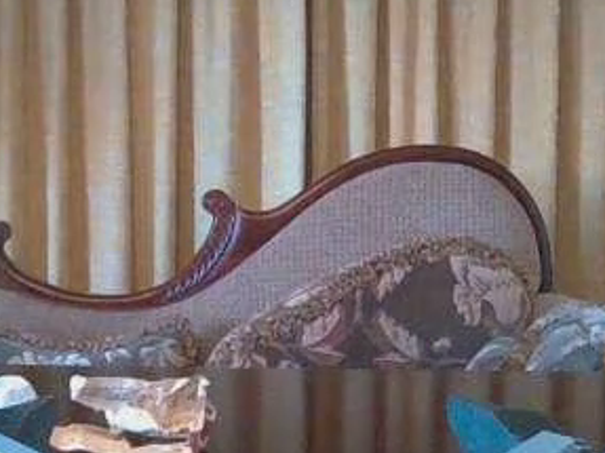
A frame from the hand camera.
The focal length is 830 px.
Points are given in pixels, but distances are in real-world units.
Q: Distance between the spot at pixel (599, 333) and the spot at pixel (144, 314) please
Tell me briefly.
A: Close to 1.01 meters.
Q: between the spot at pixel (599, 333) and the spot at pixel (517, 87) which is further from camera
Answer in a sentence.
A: The spot at pixel (517, 87) is more distant.
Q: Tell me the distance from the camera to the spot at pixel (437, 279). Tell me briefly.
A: Maybe 1.79 meters.
